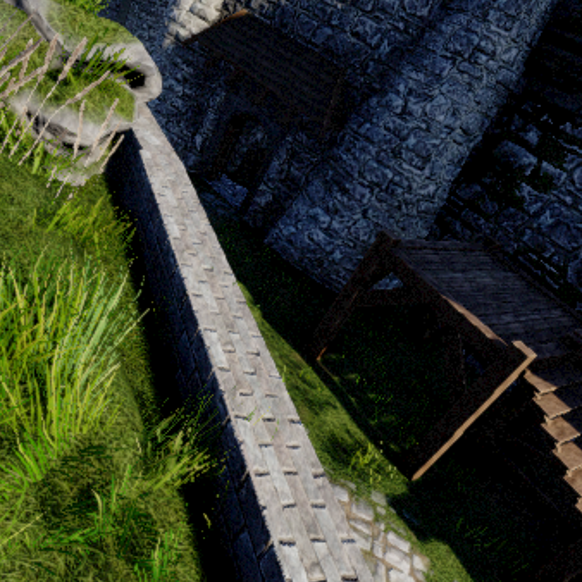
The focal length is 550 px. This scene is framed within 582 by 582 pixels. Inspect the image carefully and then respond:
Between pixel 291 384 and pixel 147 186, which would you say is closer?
pixel 147 186

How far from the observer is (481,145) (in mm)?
15225

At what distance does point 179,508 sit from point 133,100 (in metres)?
4.94

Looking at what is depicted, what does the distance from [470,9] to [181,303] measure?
11.6 metres

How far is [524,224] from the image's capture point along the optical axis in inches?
575

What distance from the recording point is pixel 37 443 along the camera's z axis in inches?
99.1

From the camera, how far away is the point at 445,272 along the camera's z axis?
1113 cm

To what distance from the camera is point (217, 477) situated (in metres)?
3.23

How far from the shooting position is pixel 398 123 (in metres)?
13.6

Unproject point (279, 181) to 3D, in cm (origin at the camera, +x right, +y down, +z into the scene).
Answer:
(-43, -332, 1666)

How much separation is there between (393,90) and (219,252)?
34.5 feet

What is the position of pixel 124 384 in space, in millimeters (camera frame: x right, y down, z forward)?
(-1017, 568, 3247)

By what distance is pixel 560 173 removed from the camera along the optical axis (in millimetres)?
14006

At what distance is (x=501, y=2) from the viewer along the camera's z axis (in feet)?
40.5

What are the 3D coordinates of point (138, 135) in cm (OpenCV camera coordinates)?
(-175, -179, 601)

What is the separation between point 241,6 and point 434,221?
342 inches

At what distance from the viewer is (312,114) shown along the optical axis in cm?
1457

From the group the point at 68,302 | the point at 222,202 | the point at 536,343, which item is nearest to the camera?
the point at 68,302

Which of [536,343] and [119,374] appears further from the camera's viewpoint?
[536,343]

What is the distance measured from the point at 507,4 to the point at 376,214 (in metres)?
5.18

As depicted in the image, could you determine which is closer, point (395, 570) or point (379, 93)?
point (395, 570)

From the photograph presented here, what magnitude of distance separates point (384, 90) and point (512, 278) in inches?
211

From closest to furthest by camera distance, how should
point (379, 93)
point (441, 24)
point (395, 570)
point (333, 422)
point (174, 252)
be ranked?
point (174, 252) → point (395, 570) → point (333, 422) → point (441, 24) → point (379, 93)
